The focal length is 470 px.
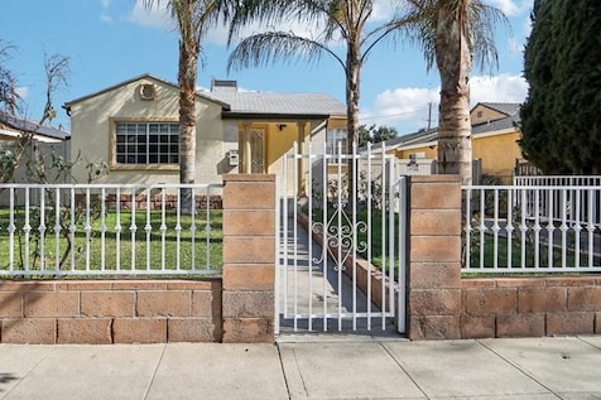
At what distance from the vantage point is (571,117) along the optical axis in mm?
10895

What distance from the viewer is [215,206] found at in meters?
14.2

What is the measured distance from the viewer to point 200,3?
9558 mm

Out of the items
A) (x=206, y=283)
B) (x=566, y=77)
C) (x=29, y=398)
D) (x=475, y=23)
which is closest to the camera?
(x=29, y=398)

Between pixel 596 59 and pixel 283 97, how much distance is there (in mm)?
10179

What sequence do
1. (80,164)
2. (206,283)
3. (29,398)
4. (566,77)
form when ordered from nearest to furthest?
(29,398)
(206,283)
(566,77)
(80,164)

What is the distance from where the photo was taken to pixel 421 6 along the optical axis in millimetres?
9547

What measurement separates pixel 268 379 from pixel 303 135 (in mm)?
12749

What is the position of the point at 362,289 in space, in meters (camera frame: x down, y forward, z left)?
(1.10, 5.98, -0.76)

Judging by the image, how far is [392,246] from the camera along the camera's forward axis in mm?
4532

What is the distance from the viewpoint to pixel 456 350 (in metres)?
4.31

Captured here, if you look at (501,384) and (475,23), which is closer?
(501,384)

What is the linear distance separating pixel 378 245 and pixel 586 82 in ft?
21.2

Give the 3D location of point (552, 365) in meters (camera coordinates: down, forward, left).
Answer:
(1.33, 4.06, -2.02)

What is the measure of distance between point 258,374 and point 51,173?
12322 millimetres

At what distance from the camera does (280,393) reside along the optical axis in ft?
11.3

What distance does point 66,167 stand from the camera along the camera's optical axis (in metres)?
5.06

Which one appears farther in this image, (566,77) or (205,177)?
(205,177)

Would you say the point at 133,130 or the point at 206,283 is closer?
the point at 206,283

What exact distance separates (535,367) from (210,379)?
2.59 m

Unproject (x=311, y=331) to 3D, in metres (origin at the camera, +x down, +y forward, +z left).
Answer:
(1.25, 4.58, -0.09)

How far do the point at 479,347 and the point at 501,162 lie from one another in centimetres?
1716

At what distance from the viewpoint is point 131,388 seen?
3419 millimetres
